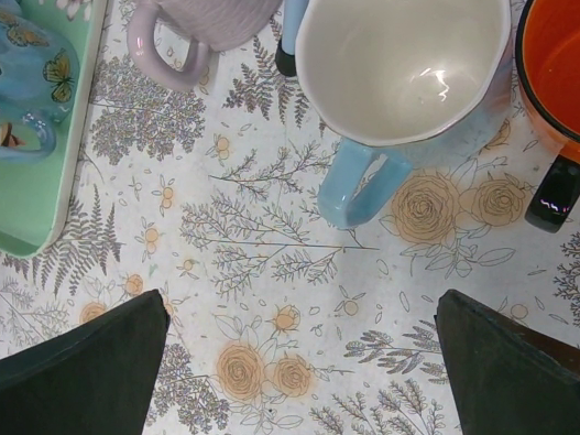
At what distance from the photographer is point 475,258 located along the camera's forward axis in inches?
10.52

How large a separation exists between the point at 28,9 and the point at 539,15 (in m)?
0.446

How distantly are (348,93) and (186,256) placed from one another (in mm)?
198

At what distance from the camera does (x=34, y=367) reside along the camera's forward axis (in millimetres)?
85

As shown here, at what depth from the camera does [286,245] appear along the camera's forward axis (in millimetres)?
324

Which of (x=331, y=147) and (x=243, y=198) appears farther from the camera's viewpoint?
(x=243, y=198)

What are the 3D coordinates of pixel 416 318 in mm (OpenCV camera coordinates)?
(76, 61, 281)

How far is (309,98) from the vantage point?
19.3 centimetres

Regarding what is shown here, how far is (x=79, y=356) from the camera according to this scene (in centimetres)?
9.3

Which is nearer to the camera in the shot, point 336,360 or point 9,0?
point 336,360

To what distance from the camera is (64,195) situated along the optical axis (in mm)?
411

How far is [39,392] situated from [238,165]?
27.4 cm

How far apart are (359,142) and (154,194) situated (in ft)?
0.784

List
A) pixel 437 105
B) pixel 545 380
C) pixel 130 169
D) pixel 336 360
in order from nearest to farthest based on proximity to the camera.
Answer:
pixel 545 380 → pixel 437 105 → pixel 336 360 → pixel 130 169

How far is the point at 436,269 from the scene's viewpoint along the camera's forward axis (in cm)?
27.7

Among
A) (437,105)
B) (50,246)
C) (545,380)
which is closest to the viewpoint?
(545,380)

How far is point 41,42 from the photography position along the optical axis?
0.389 meters

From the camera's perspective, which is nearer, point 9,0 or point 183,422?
point 183,422

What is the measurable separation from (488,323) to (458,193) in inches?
7.09

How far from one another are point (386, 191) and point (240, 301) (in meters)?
0.146

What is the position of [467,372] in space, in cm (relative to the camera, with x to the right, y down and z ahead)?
(4.5, 3.9, 11.7)

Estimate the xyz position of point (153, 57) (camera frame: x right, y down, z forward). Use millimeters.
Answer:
(-83, -97, 297)

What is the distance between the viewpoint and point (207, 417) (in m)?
0.347
